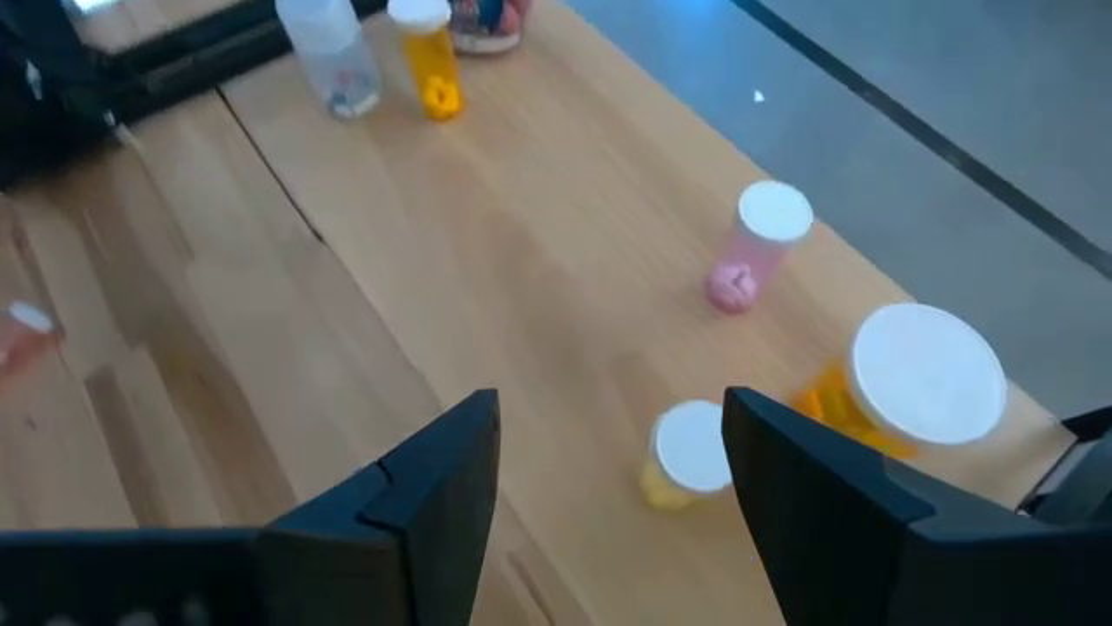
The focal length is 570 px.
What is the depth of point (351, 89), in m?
0.287
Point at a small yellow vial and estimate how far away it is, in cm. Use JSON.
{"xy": [423, 49], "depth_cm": 26.3}
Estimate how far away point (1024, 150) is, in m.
1.581
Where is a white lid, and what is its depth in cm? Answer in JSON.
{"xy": [928, 383], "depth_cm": 16.8}
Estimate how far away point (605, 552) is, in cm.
20.8
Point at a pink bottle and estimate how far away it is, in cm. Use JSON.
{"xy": [774, 219], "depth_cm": 19.8}
